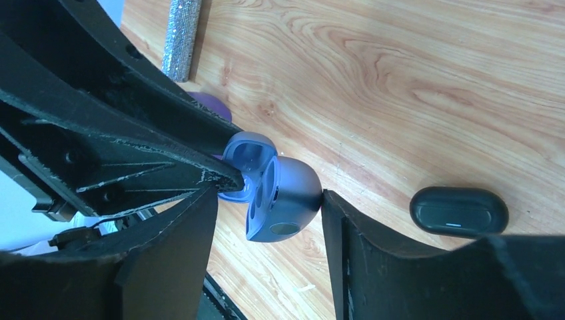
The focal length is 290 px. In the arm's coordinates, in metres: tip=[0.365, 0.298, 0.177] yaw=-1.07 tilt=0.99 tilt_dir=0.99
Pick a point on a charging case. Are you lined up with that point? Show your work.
Charging case: at (281, 193)
Where the gripper would land, going straight down: (371, 169)
Gap right in the image ≈ 0.018 m (measured parallel to the ground, though from here the point appears left of the landing spot)
Gap up in the image ≈ 0.004 m
Image right, in the arm's axes = (cos(yaw), sin(yaw)) = (cos(-1.07), sin(-1.07)) = (0.480, -0.877)
Image up, in the arm's axes = (-sin(yaw), cos(yaw)) = (0.877, 0.480)
Move = gap right × image right + gap up × image up = 0.018 × (0.480, -0.877) + 0.004 × (0.877, 0.480) = (0.012, -0.014) m
New position = tip + move = (0.365, 0.298) + (0.012, -0.014) = (0.377, 0.284) m
Length of the move = √(0.012² + (-0.014)²) = 0.018 m
Lined up (within 0.02 m)? 0.018 < 0.02, so yes
